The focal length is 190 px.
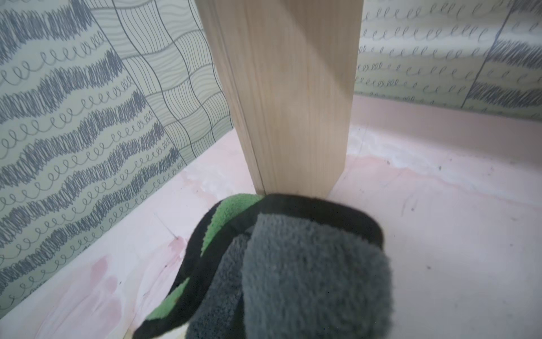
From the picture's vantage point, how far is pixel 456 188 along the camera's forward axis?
0.722 feet

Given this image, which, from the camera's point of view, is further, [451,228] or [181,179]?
[181,179]

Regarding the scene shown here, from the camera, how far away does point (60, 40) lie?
246mm

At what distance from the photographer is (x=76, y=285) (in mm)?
239

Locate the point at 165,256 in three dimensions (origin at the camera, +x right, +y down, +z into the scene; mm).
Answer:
(-131, 106, 241)

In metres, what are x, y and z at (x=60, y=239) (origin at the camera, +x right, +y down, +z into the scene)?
(-0.334, 0.109, 0.304)

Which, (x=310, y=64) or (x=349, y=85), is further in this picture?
(x=349, y=85)

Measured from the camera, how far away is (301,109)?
0.437ft

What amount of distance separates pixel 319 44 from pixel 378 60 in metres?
0.354

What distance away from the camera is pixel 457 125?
283mm

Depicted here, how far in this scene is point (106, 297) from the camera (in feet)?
0.724

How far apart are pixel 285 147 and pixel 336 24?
3.54 inches

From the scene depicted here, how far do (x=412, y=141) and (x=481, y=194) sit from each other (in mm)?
98

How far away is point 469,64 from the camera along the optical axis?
0.305 metres

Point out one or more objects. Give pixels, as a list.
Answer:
- cloth (293, 264)

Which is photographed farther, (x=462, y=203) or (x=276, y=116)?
(x=462, y=203)

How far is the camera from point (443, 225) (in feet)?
0.648

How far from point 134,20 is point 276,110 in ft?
1.102
